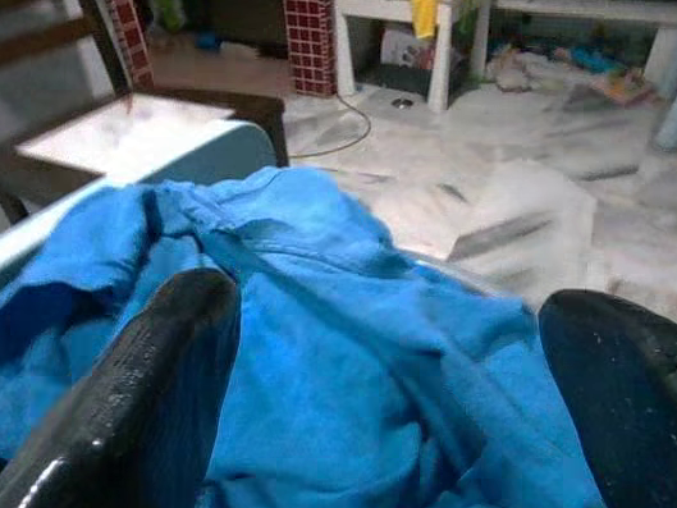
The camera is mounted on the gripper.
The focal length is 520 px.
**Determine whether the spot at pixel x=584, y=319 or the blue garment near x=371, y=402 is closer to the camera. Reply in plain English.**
Of the spot at pixel x=584, y=319 and the blue garment near x=371, y=402, the shallower in depth is the spot at pixel x=584, y=319.

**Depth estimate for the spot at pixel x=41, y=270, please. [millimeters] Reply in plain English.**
In camera coordinates, the spot at pixel x=41, y=270 has a depth of 224 mm.

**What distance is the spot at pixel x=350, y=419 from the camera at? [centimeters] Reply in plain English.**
Along the camera's viewing axis, the spot at pixel x=350, y=419 is 16.9 cm out.

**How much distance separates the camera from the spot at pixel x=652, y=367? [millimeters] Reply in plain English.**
From where the picture was taken, the spot at pixel x=652, y=367 is about 68 mm away.

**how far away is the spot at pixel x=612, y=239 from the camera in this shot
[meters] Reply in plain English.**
The spot at pixel x=612, y=239 appears at a camera distance of 1.281 m.

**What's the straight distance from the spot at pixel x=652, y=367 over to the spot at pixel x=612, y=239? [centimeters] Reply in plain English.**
Taking depth into account, the spot at pixel x=652, y=367 and the spot at pixel x=612, y=239 are 137.9 cm apart.

